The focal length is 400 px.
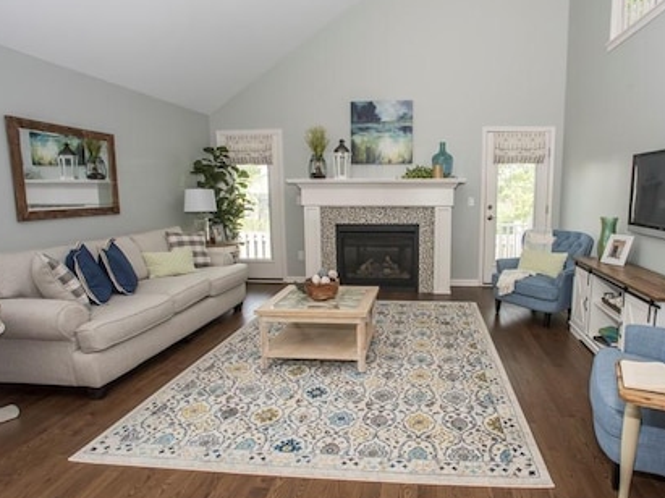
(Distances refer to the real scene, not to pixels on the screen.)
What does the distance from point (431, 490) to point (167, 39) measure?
434 cm

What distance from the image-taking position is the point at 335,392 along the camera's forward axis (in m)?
2.69

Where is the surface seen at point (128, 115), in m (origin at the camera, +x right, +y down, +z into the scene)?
(-2.09, -1.41, 4.59)

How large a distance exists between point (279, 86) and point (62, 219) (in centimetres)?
303

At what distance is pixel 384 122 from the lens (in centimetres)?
523

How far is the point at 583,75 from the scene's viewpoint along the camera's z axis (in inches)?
164

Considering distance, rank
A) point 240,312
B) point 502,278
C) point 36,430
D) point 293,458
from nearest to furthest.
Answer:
point 293,458, point 36,430, point 502,278, point 240,312

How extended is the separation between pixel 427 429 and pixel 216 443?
1.15m

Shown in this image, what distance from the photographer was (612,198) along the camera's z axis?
353cm

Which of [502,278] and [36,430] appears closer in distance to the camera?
[36,430]

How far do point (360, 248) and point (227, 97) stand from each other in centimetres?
274

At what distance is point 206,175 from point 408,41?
10.3ft

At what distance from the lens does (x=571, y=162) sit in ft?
14.9

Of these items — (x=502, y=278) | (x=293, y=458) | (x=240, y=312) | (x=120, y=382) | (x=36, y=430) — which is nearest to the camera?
(x=293, y=458)

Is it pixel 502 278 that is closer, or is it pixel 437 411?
pixel 437 411

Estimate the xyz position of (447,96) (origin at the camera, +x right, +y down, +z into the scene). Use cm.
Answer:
(154, -201, 506)

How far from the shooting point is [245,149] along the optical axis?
19.1 ft

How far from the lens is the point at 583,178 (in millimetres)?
4221

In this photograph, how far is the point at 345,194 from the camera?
204 inches

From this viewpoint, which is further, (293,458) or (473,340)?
(473,340)

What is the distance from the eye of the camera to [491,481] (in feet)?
5.82

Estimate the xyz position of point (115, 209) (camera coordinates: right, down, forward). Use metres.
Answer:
(-2.13, -0.40, 4.44)

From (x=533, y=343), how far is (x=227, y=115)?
486 cm
